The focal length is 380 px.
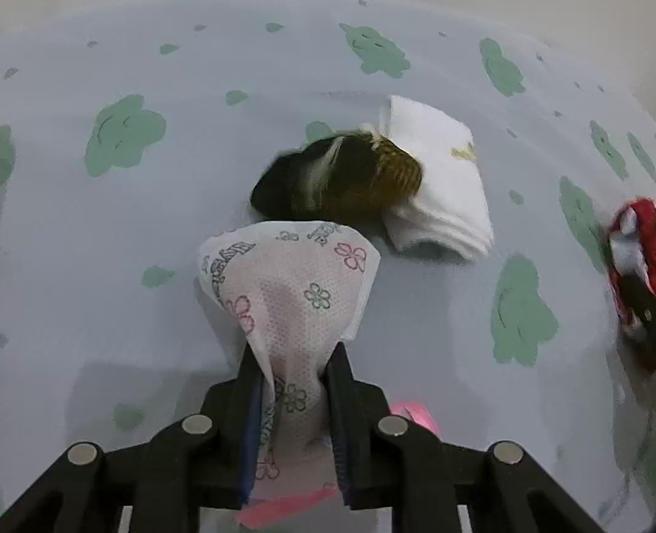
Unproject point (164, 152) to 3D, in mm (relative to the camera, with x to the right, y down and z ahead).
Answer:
(-84, -59, 179)

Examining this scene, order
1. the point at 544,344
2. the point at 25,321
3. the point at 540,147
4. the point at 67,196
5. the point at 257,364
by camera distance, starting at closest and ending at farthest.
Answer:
the point at 257,364 < the point at 25,321 < the point at 67,196 < the point at 544,344 < the point at 540,147

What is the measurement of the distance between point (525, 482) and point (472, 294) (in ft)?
0.439

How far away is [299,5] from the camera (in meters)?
0.251

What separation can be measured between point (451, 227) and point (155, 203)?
0.463ft

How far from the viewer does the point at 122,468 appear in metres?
0.063

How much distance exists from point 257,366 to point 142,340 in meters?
0.071

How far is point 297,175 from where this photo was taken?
0.162m

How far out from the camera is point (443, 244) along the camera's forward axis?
0.174 metres

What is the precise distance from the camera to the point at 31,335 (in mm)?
130

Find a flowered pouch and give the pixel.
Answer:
[291,281]

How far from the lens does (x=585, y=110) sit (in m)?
0.297

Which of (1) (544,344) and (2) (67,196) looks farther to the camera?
(1) (544,344)

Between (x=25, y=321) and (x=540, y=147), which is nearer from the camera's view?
(x=25, y=321)

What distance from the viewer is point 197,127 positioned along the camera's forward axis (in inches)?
7.42

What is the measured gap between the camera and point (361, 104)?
218mm

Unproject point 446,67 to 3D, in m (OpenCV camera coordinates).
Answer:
(0.096, -0.153, 0.257)

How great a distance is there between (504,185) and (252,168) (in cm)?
15.5
